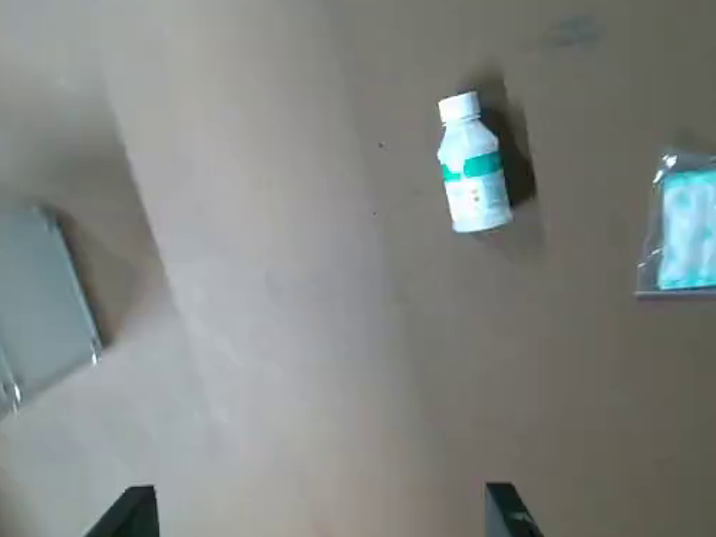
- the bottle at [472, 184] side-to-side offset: 93 mm right
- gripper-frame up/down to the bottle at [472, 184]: 105 mm up
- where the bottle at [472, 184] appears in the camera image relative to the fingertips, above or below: above
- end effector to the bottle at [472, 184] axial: 266 mm
